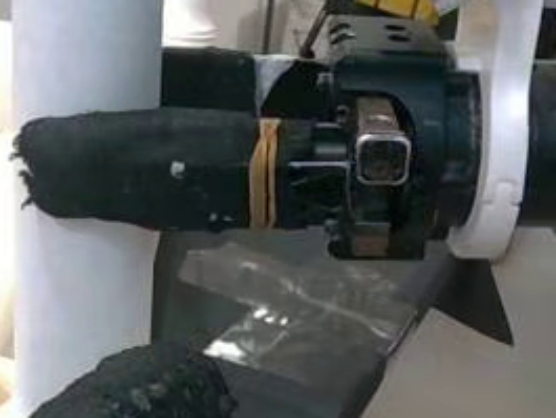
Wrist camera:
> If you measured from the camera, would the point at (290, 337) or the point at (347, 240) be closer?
The point at (347, 240)
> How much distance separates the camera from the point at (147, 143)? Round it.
20 centimeters
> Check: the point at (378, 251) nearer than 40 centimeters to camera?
Yes
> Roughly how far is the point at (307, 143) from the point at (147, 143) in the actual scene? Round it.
4 centimeters
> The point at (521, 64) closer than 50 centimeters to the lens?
Yes
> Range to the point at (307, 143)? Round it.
21 centimeters
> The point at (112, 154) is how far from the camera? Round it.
21 centimeters
